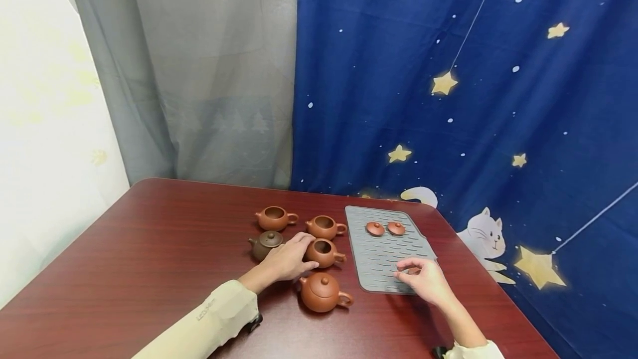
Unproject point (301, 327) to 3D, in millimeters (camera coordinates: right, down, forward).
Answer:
(-44, 303, 434)

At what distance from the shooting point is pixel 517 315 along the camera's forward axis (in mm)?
544

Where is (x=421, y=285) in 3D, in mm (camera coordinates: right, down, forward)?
(182, 223, 445)

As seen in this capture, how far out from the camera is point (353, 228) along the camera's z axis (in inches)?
27.02

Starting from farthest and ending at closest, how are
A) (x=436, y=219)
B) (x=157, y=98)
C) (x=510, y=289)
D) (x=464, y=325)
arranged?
(x=436, y=219) > (x=157, y=98) > (x=510, y=289) > (x=464, y=325)

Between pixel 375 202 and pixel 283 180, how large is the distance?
0.334 metres

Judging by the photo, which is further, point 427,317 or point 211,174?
point 211,174

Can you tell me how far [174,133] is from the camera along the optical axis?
27.94 inches

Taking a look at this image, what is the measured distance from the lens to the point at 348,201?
803mm

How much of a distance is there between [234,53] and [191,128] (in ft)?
0.886

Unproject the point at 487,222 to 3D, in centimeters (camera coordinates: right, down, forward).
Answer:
(47.3, 14.1, 68.3)

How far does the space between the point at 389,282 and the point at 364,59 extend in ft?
1.944

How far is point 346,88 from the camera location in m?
0.604

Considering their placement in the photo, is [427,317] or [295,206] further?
[295,206]

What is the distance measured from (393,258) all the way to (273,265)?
1.127ft

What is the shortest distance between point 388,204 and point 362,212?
13.9 cm

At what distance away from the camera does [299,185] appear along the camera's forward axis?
2.572ft

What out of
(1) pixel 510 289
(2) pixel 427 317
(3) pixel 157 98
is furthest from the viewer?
(3) pixel 157 98

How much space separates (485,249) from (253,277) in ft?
2.107

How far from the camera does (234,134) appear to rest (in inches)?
26.17

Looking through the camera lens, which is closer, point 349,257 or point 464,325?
point 464,325

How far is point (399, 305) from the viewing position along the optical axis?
0.508 m

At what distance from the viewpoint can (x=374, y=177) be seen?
798mm
